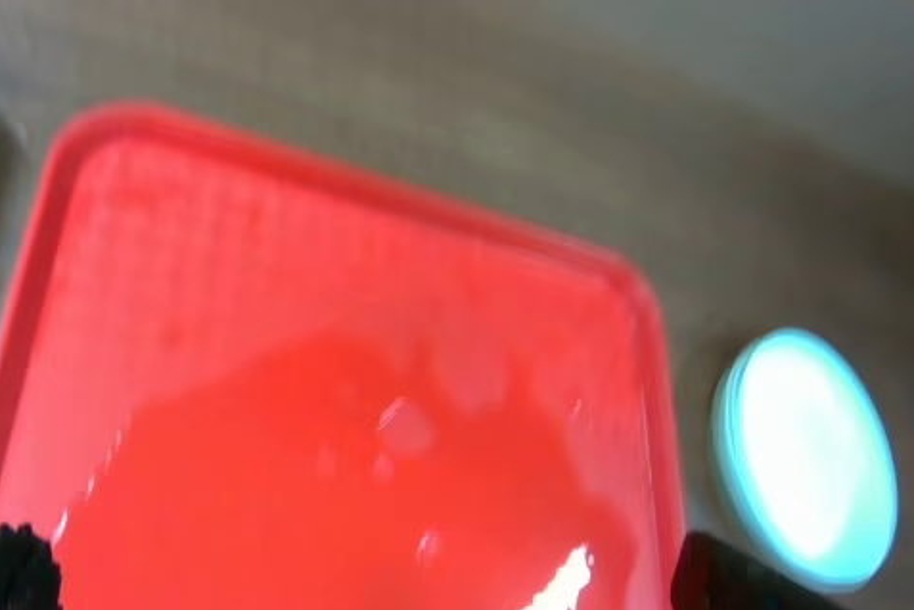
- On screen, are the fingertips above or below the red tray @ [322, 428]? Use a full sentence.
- In the photo, the fingertips are below the red tray @ [322, 428].
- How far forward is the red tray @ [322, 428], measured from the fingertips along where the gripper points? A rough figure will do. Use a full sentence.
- The axial distance from the jaws to the red tray @ [322, 428] is 21 cm.
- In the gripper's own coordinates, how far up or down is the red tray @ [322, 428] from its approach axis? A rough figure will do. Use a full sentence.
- The gripper's vertical error to the red tray @ [322, 428], expressed in its own frame, is 11 cm down.
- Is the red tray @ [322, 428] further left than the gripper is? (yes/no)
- Yes.
